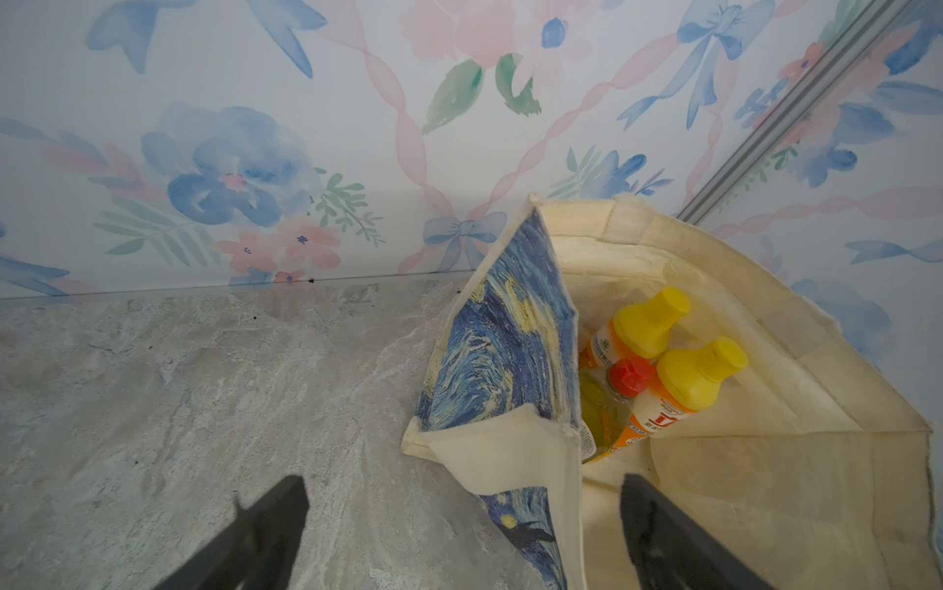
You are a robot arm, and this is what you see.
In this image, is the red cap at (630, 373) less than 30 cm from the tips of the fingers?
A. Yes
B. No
A

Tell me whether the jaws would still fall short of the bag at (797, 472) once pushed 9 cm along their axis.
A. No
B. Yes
B

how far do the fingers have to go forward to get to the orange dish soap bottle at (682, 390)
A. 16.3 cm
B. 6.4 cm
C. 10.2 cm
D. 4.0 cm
A

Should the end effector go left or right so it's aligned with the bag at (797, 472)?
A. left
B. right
B

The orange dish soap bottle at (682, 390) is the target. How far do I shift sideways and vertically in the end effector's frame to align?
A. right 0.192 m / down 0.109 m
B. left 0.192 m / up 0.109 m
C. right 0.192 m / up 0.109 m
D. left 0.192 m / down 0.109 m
A

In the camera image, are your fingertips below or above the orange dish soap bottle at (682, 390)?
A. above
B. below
B

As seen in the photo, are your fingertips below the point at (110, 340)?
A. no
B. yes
B

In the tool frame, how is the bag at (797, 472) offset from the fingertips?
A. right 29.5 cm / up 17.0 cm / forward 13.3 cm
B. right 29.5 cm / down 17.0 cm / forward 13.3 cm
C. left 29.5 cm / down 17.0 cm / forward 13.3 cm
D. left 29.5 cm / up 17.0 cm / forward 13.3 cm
B

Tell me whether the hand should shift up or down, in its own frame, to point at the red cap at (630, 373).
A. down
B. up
A

